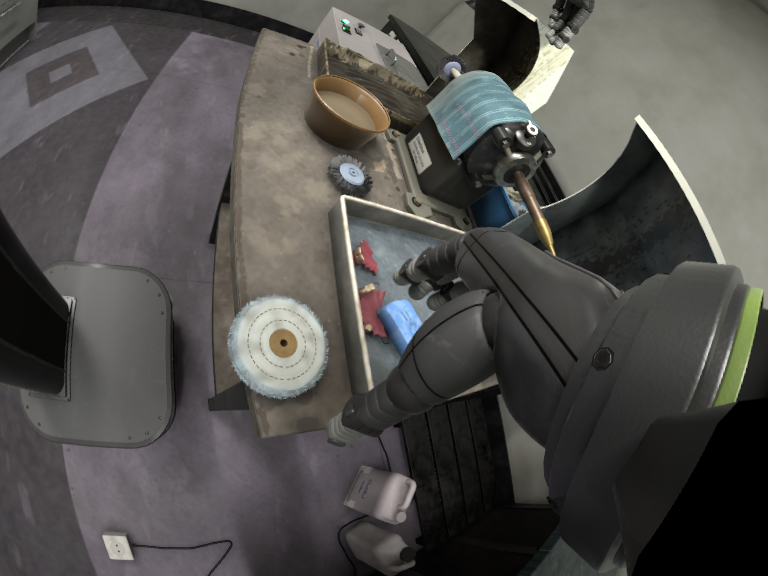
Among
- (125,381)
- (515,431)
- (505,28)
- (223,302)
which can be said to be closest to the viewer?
(505,28)

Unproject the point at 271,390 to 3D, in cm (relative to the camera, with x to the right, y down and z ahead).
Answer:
(-7.9, 7.2, 19.0)

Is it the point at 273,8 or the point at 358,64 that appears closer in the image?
the point at 358,64

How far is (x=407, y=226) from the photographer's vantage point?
36.4cm

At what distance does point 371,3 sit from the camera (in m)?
1.613

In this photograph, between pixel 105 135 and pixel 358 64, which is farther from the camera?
pixel 105 135

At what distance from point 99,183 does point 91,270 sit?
55.9 centimetres

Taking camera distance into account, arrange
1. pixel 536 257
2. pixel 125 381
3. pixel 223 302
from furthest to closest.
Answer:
pixel 223 302 > pixel 125 381 > pixel 536 257

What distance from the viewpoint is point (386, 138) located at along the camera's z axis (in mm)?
446

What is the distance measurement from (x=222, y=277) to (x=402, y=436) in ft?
3.066

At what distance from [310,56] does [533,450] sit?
166.4 centimetres

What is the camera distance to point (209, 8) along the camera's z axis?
4.184 feet

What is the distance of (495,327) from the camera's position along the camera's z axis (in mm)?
70

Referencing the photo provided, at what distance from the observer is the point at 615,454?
26 millimetres

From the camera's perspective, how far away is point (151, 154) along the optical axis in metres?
0.891

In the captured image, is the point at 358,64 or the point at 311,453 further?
the point at 311,453

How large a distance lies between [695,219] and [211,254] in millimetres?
1255

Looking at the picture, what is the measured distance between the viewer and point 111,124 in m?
0.780

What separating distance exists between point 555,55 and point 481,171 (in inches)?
11.03

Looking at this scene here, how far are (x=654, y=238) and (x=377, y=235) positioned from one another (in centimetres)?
39.5

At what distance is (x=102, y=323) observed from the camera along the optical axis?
0.472m

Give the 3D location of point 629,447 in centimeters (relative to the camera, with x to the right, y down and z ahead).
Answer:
(3.1, 2.0, 2.4)

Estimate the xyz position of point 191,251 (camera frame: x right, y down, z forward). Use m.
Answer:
(-0.689, -0.131, 0.905)
